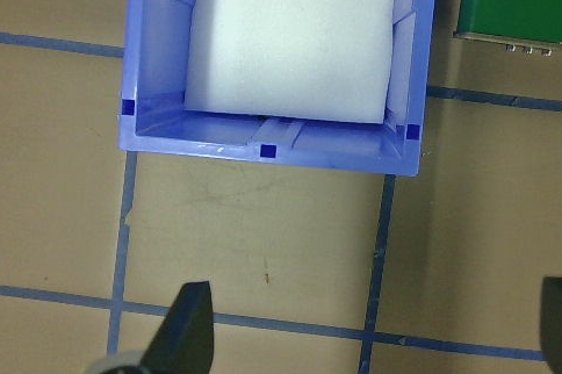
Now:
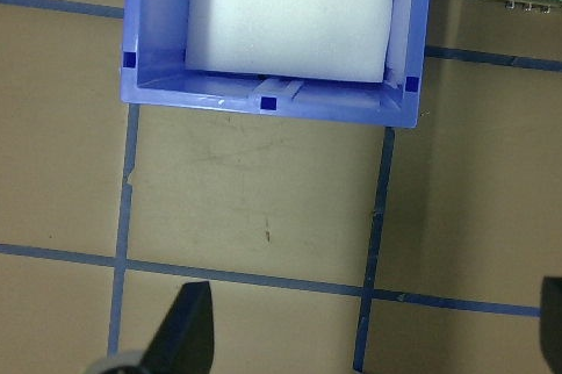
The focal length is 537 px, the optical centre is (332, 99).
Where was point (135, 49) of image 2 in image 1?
[134, 96]
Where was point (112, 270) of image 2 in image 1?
[107, 311]
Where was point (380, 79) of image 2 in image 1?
[380, 120]
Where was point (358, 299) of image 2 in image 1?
[358, 342]
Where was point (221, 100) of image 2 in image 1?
[220, 148]
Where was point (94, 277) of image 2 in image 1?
[89, 318]
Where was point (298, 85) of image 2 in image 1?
[298, 128]
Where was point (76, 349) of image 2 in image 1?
out of view
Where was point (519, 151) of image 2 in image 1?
[521, 192]
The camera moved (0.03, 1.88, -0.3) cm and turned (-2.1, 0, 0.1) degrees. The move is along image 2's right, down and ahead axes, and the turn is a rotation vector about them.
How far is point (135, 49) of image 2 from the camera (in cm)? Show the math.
In image 1: (134, 96)
Lens distortion: small
Corrected for the turn = (134, 96) rotated by (2.1, 0, -0.1) degrees = (134, 77)
Parallax in y = 77 - 49 = 28 px
Pixels from centre = 77 - 99 = -22 px
Depth = (focal length · move down - pixels from centre · move ahead) / parallax = (537 · 1.88 - (-22) · (-0.3)) / 28 = (1009.56 - 6.6) / 28 = 1002.96 / 28 = 35.8 cm
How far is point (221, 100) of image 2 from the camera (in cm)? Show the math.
In image 1: (220, 148)
Lens distortion: small
Corrected for the turn = (220, 148) rotated by (2.1, 0, -0.1) degrees = (220, 128)
Parallax in y = 128 - 100 = 28 px
Pixels from centre = 128 - 99 = 29 px
Depth = (focal length · move down - pixels from centre · move ahead) / parallax = (537 · 1.88 - 29 · (-0.3)) / 28 = (1009.56 - (-8.7)) / 28 = 1018.26 / 28 = 36.4 cm
